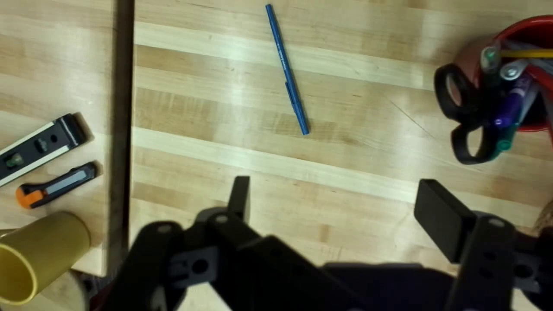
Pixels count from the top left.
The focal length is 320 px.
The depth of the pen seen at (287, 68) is 35.8 cm.
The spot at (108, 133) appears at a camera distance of 42.4 cm.
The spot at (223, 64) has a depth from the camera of 37.4 cm.
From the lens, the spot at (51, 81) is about 41.7 cm away.
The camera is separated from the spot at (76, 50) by 39.9 cm.
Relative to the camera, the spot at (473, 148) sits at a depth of 35.1 cm.
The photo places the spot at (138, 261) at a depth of 9.1 cm.
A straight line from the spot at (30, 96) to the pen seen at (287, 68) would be 35.3 cm long.
